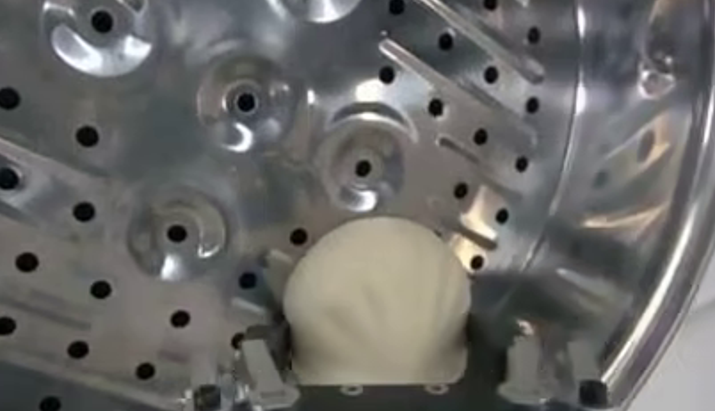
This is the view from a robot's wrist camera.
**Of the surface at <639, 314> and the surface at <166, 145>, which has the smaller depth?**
The surface at <166, 145>

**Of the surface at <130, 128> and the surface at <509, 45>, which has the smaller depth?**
The surface at <130, 128>

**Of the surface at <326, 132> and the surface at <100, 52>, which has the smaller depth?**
The surface at <100, 52>

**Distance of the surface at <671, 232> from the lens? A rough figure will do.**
21 centimetres

